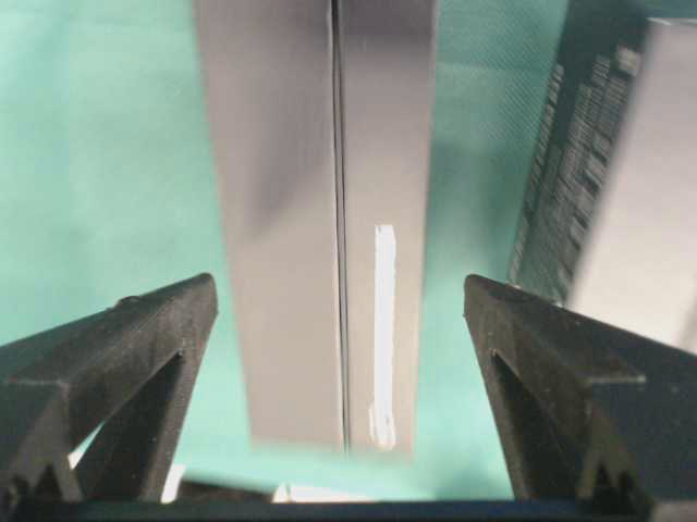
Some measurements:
1. Is the distance from the camera to point (581, 438) smaller than the distance from the camera to point (652, 211)?
yes
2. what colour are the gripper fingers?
the gripper fingers are black.
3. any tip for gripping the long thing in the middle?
grip it gently across its narrow sides
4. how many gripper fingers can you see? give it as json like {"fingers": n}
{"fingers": 2}
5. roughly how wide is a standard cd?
a standard cd is about 12 cm across.
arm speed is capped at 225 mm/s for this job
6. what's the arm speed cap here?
225 mm/s
